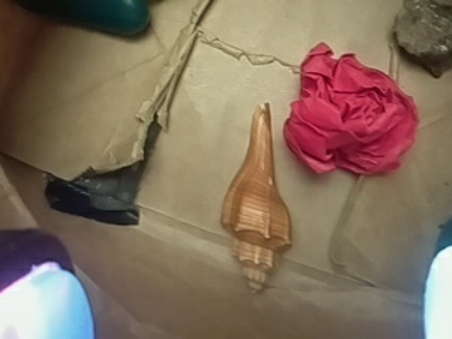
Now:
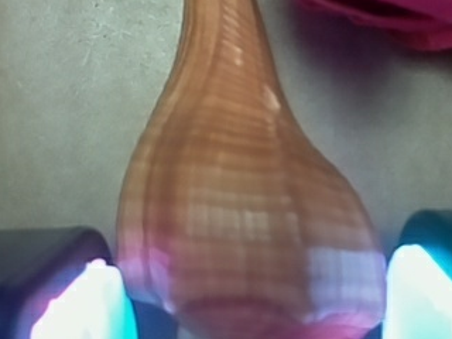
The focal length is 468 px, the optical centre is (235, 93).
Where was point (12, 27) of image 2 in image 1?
[205, 132]
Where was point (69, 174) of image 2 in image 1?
[216, 181]
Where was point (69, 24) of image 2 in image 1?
[223, 134]
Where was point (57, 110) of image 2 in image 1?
[215, 161]
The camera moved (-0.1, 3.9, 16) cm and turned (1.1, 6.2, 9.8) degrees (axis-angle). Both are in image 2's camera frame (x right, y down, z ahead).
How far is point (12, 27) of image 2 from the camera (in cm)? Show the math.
Same point in image 1: (205, 132)
Lens distortion: too large to triangulate
Estimated depth ≈ 7.4 cm
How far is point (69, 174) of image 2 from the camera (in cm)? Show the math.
Same point in image 1: (216, 181)
Lens distortion: small
Corrected for the turn = (216, 181) rotated by (-1.1, -6.2, -9.8) degrees = (181, 197)
Disparity in x = 181 - 69 = 112 px
Pixels from centre = 181 - 235 = -54 px
Depth = (focal length × move right - pixels from centre × move ahead) / disparity = (468 × (-0.1) - (-54) × 16) / 112 = (-46.8 - (-864)) / 112 = 817.2 / 112 = 7.3 cm
